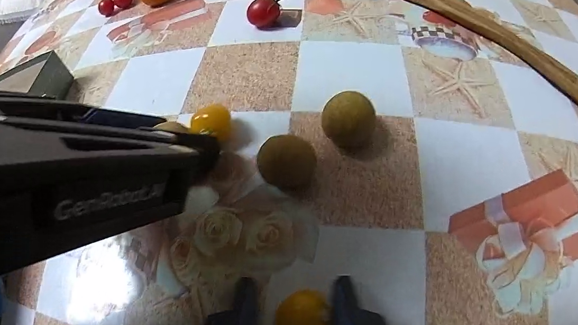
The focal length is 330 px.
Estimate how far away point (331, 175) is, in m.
0.151
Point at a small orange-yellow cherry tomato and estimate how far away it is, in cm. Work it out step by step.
Pixel: (304, 317)
Edge pixels: (274, 319), (329, 319)
Span in the image = 329 - 274 = 55 px
Actual span: about 2.0 cm
Depth = focal length * actual span / span in the image = 330 * 2.0 / 55 = 12.0 cm
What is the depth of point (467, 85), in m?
0.169
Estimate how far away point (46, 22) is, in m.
0.290
